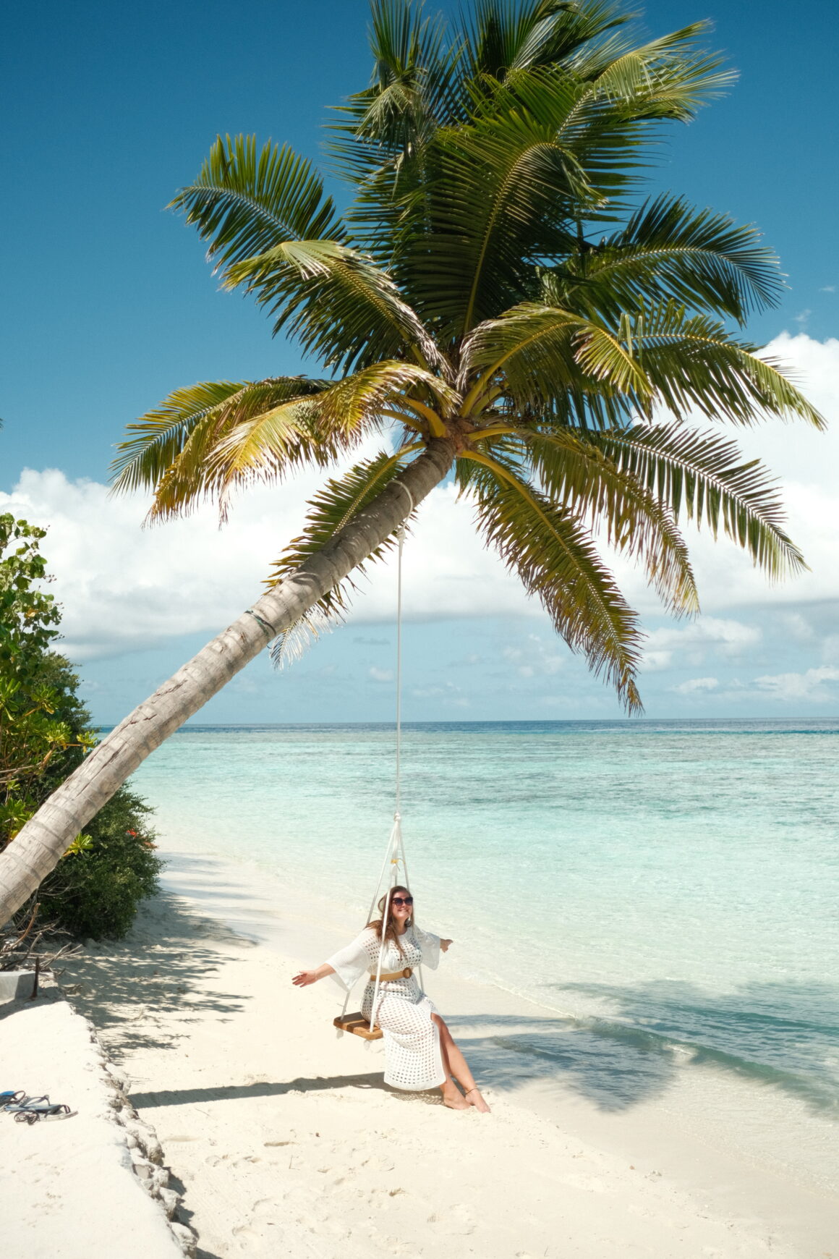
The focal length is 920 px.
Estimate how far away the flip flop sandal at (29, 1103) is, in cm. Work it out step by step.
Endpoints: (0, 1103), (51, 1104)
Actual size ≈ 19.0 cm
Apparent size = √((51 − 0)² + (1104 − 1103)²) = 51 px
Distance from the camera = focal length × actual size ÷ apparent size = 920 × 19.0 ÷ 51 = 342.7 cm
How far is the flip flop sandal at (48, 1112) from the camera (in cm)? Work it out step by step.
Endpoints: (14, 1119), (71, 1108)
Actual size ≈ 20.9 cm
Apparent size = √((71 − 14)² + (1119 − 1108)²) = 58 px
Distance from the camera = focal length × actual size ÷ apparent size = 920 × 20.9 ÷ 58 = 331.5 cm
